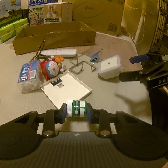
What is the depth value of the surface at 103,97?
22 centimetres
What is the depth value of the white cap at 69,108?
13 centimetres
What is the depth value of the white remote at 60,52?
30 centimetres
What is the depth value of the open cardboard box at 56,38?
32 centimetres
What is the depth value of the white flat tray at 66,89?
22 centimetres
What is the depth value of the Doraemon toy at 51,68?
21 centimetres
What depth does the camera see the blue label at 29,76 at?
19 centimetres
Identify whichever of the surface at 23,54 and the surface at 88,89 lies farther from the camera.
the surface at 23,54
